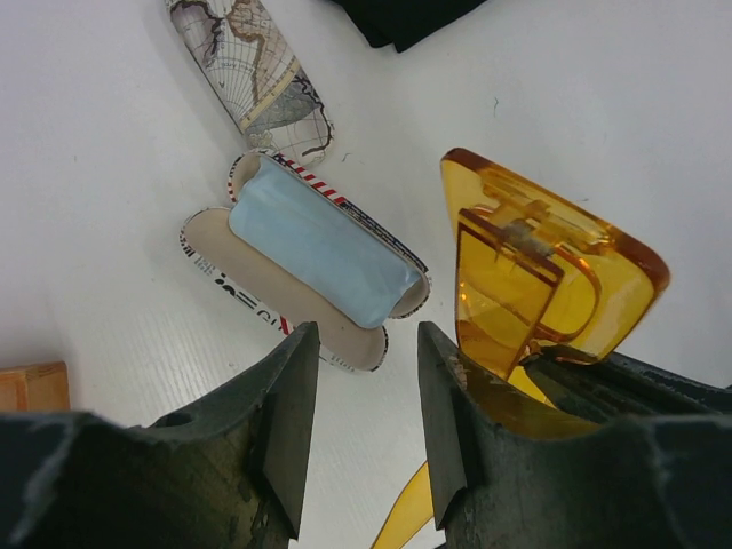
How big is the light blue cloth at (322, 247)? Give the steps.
Real size ≈ 13.2 cm
Endpoints: (244, 189), (396, 302)
Size in pixels = √((396 - 244)² + (302 - 189)²) = 189 px
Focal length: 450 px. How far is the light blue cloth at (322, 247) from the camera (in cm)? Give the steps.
Distance from the camera = focal length · real size / size in pixels = 450 · 13.2 / 189 = 31.4 cm
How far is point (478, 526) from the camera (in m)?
0.073
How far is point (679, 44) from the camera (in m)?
0.411
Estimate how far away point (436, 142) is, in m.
0.359
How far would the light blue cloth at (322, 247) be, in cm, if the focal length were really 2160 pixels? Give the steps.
Distance from the camera = focal length · real size / size in pixels = 2160 · 13.2 / 189 = 150.9 cm
